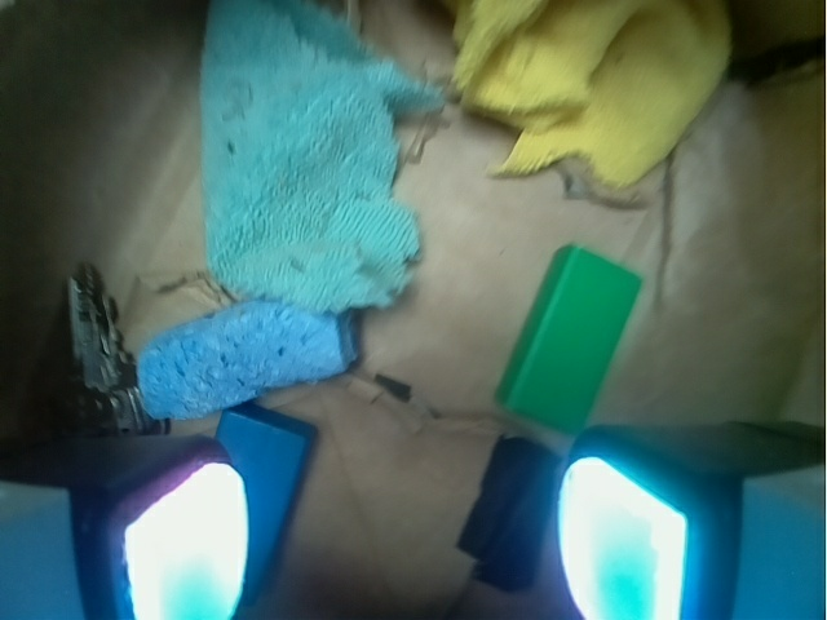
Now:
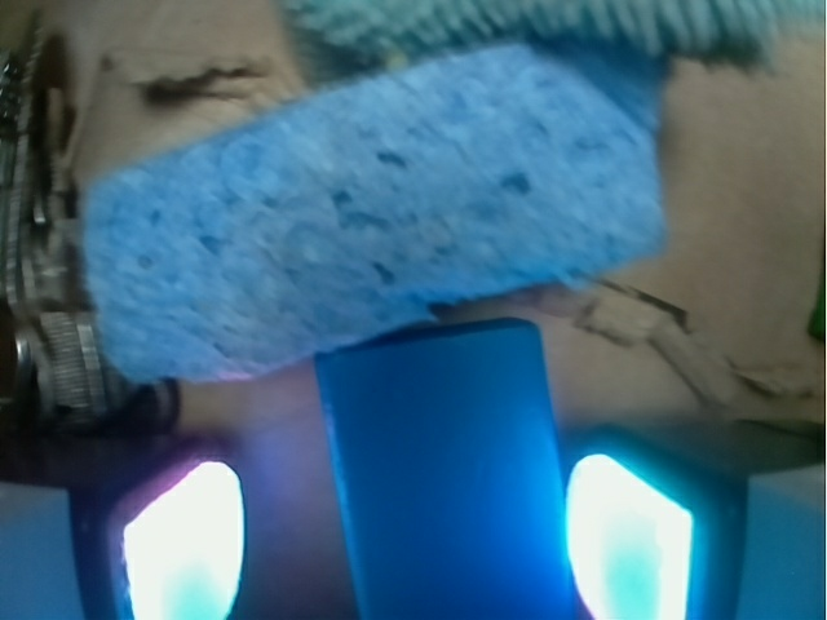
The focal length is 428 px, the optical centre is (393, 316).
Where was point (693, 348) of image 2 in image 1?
[415, 404]
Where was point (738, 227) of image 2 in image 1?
[446, 343]
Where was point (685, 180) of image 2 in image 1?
[414, 320]
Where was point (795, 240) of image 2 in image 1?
[485, 348]
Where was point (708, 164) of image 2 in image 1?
[429, 311]
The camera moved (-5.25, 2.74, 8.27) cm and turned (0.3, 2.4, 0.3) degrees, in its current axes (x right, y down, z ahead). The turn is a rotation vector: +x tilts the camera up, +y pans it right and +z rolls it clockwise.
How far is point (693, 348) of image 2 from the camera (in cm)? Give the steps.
In image 1: (415, 404)
Lens distortion: too large to triangulate
Estimated depth ≈ 7.5 cm
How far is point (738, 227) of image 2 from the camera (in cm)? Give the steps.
In image 1: (446, 343)
Lens distortion: too large to triangulate
Estimated depth ≈ 7.6 cm
